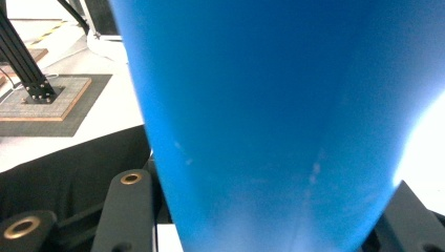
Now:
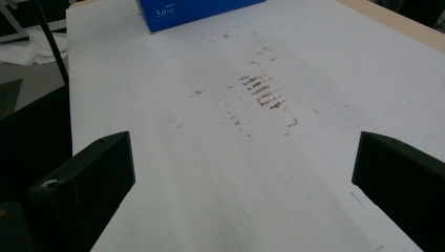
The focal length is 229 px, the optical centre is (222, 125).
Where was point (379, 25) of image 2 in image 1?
out of view
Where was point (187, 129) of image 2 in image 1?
out of view
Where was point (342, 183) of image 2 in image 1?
out of view
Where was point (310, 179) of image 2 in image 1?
out of view
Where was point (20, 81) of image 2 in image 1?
[110, 76]
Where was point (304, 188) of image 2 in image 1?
out of view
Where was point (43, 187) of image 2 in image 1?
on the gripper
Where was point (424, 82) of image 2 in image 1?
out of view
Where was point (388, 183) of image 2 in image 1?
on the gripper
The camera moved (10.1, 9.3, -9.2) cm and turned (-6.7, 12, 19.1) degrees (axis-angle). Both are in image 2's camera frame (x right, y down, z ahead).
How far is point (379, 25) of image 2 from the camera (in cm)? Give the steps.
Same point in image 1: out of view, so can't triangulate
Depth ≈ 38.1 cm
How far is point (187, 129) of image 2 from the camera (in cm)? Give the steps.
Same point in image 1: out of view, so can't triangulate
Depth ≈ 26.9 cm
